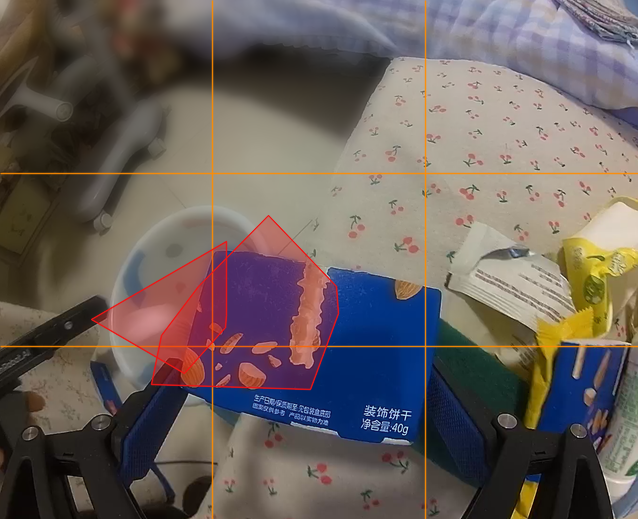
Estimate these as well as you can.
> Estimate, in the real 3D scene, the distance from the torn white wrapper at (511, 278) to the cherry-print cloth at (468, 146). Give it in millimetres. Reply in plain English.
The actual distance between the torn white wrapper at (511, 278) and the cherry-print cloth at (468, 146) is close to 133 millimetres.
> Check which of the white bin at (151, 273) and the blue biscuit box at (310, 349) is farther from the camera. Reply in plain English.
For the white bin at (151, 273) versus the blue biscuit box at (310, 349), the deeper object is the white bin.
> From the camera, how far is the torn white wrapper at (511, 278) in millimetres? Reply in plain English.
From the lens, the torn white wrapper at (511, 278) is about 135 millimetres away.
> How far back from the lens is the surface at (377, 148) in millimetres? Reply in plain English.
The surface at (377, 148) appears at a camera distance of 241 millimetres.
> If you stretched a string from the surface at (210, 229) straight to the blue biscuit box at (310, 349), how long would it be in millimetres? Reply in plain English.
Taking depth into account, the surface at (210, 229) and the blue biscuit box at (310, 349) are 234 millimetres apart.
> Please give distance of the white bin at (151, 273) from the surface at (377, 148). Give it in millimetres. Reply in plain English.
In the real scene, the white bin at (151, 273) and the surface at (377, 148) are separated by 268 millimetres, point to point.
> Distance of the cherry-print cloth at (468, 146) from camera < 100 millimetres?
nope
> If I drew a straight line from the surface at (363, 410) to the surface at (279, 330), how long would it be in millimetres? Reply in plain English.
The Euclidean distance from the surface at (363, 410) to the surface at (279, 330) measures 39 millimetres.
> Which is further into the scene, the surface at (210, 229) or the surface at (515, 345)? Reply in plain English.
Comparing the surface at (210, 229) with the surface at (515, 345), the object at greater depth is the surface at (210, 229).
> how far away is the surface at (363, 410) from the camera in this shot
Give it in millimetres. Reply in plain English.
Measured from the camera, the surface at (363, 410) is 84 millimetres away.
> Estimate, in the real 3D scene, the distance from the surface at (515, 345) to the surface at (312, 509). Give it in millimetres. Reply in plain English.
The 3D distance between the surface at (515, 345) and the surface at (312, 509) comes to 155 millimetres.
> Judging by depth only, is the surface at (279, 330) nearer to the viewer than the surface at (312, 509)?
yep
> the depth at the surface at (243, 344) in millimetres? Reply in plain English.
Along the camera's viewing axis, the surface at (243, 344) is 94 millimetres out.
